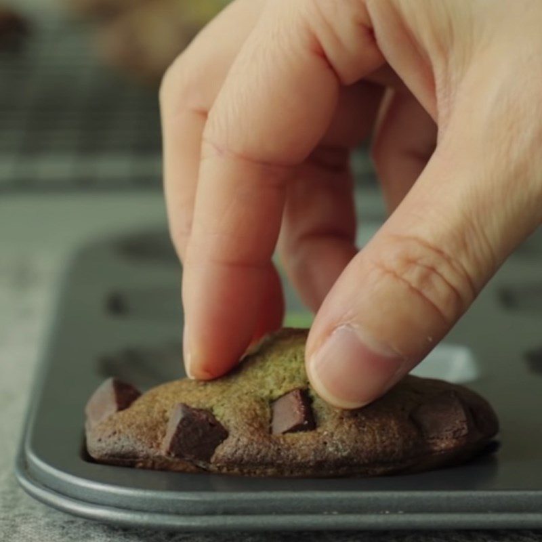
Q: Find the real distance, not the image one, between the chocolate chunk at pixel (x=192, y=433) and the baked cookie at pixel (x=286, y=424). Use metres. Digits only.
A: 0.018
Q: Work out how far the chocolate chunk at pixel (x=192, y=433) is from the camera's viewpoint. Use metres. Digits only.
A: 0.311
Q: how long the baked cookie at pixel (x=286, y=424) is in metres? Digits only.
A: 0.078
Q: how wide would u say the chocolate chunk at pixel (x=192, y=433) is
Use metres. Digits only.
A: 0.011
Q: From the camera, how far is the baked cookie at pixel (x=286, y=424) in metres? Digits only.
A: 0.315
